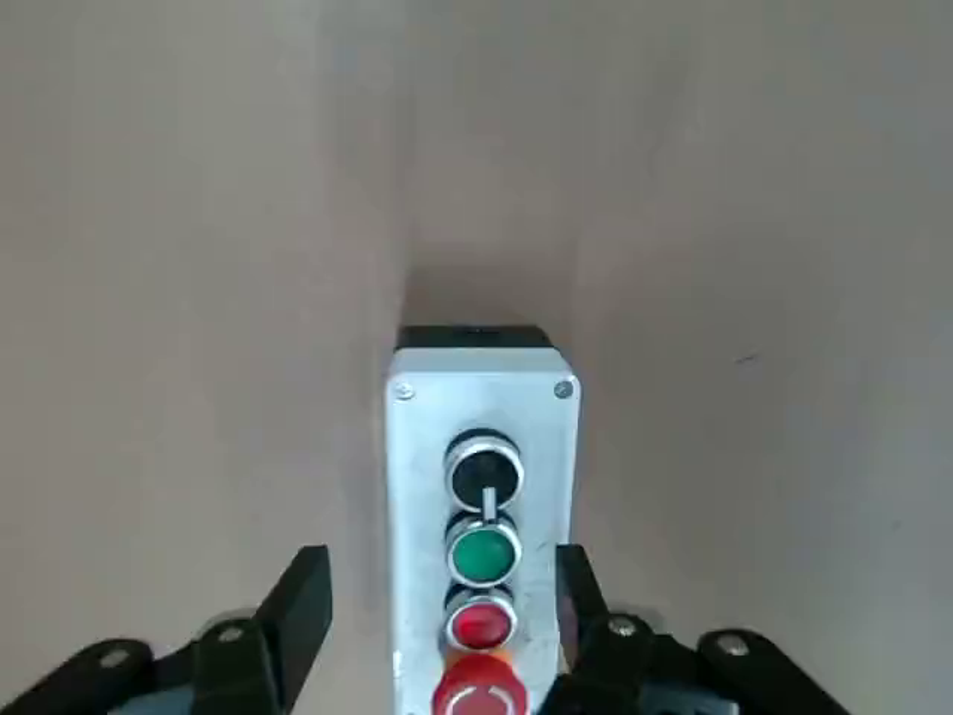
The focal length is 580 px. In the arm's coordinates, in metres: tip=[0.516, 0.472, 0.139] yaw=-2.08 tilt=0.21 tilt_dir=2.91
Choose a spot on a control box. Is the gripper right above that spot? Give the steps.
Control box: at (481, 401)
Spot straight below the gripper: (446, 473)
Offset right in the image ~ 0.014 m
Offset up in the image ~ 0.023 m
Image right, in the arm's axes = (cos(yaw), sin(yaw)) = (cos(-2.08), sin(-2.08)) = (-0.487, -0.873)
Image up, in the arm's axes = (-sin(yaw), cos(yaw)) = (0.873, -0.487)
Move = offset right * image right + offset up * image up = 0.014 * (-0.487, -0.873) + 0.023 * (0.873, -0.487) = (0.013, -0.023) m
New position = tip + move = (0.516, 0.472) + (0.013, -0.023) = (0.529, 0.449) m
Length of the move = sqrt(0.013**2 + (-0.023)**2) = 0.026 m
Lined up (within 0.02 m)? 0.026 >= 0.02, so no
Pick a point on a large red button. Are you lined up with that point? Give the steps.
Large red button: at (481, 685)
Spot straight below the gripper: (446, 473)
Offset right in the image ~ 0.012 m
Offset up in the image ~ -0.086 m
Image right, in the arm's axes = (cos(yaw), sin(yaw)) = (cos(-2.08), sin(-2.08)) = (-0.487, -0.873)
Image up, in the arm's axes = (-sin(yaw), cos(yaw)) = (0.873, -0.487)
Move = offset right * image right + offset up * image up = 0.012 * (-0.487, -0.873) + (-0.086) * (0.873, -0.487) = (-0.081, 0.031) m
New position = tip + move = (0.516, 0.472) + (-0.081, 0.031) = (0.435, 0.503) m
Length of the move = sqrt((-0.081)**2 + 0.031**2) = 0.087 m
Lined up (within 0.02 m)? 0.087 >= 0.02, so no
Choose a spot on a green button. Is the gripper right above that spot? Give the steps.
Green button: at (484, 554)
Spot straight below the gripper: (446, 473)
Offset right in the image ~ 0.014 m
Offset up in the image ~ -0.035 m
Image right, in the arm's axes = (cos(yaw), sin(yaw)) = (cos(-2.08), sin(-2.08)) = (-0.487, -0.873)
Image up, in the arm's axes = (-sin(yaw), cos(yaw)) = (0.873, -0.487)
Move = offset right * image right + offset up * image up = 0.014 * (-0.487, -0.873) + (-0.035) * (0.873, -0.487) = (-0.037, 0.005) m
New position = tip + move = (0.516, 0.472) + (-0.037, 0.005) = (0.479, 0.477) m
Length of the move = sqrt((-0.037)**2 + 0.005**2) = 0.037 m
Lined up (within 0.02 m)? 0.037 >= 0.02, so no
